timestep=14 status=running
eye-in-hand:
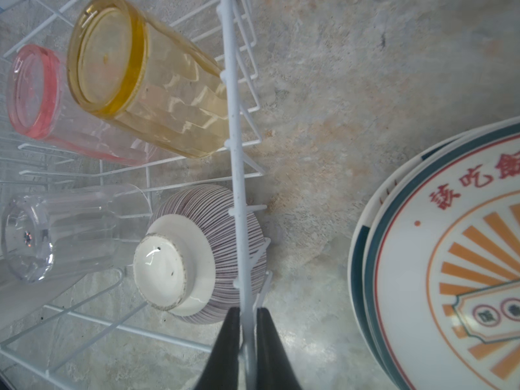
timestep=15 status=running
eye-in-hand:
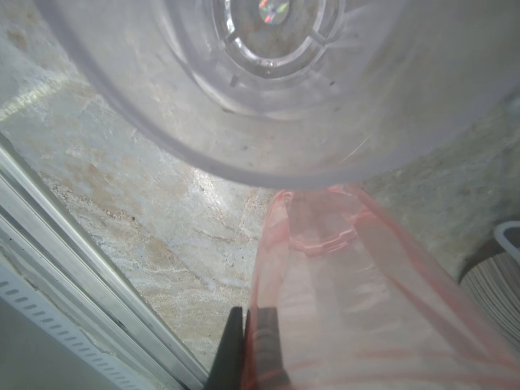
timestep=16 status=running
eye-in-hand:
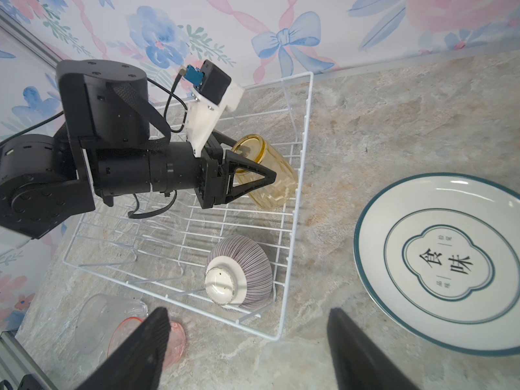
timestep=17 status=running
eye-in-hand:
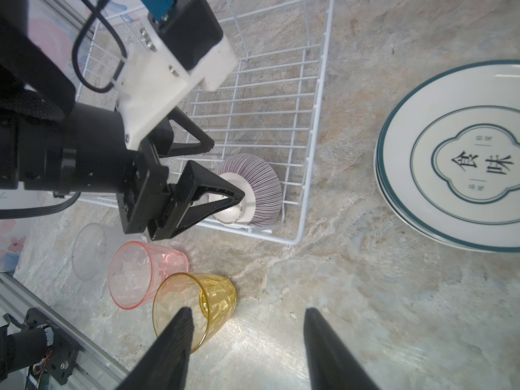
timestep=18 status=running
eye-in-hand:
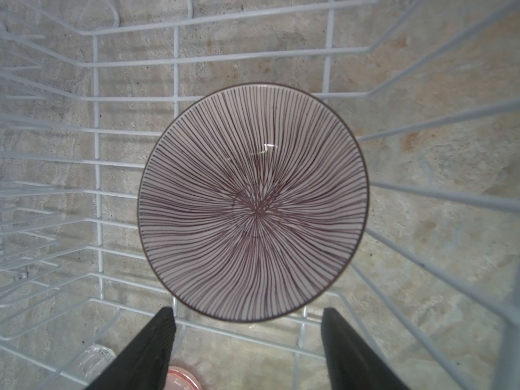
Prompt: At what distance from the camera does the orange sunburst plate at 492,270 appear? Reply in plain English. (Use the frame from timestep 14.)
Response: About 12.6 centimetres.

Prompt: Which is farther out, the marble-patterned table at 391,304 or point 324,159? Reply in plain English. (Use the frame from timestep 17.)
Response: Point 324,159, I'd say.

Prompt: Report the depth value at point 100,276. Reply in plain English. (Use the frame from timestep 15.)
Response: Approximately 18.8 centimetres.

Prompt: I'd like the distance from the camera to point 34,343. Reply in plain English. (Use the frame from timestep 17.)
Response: 40.3 centimetres.

